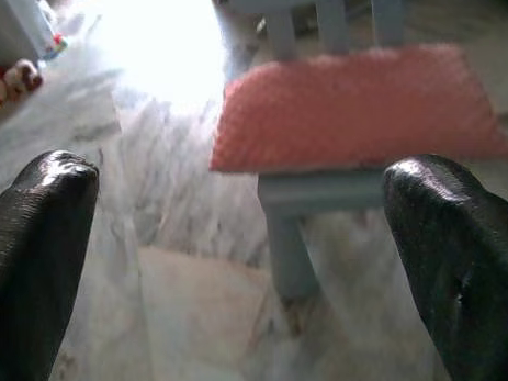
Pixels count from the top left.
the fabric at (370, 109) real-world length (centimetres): 39.5
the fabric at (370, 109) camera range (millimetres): 661
